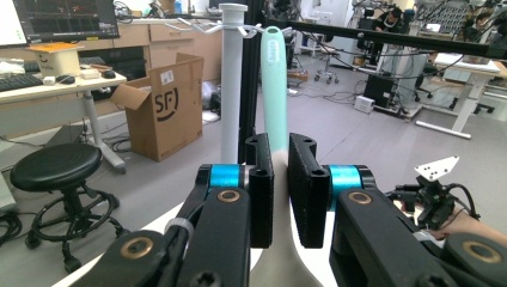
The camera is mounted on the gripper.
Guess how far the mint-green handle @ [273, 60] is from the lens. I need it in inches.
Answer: Somewhere near 5.2in.
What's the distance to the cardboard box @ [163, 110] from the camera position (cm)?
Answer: Depth: 176.4cm.
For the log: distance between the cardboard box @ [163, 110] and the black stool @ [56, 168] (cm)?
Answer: It comes to 82.5cm.
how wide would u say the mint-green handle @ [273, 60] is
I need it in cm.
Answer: Around 1.1cm, I'd say.
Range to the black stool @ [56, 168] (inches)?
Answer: Approximately 40.3in.
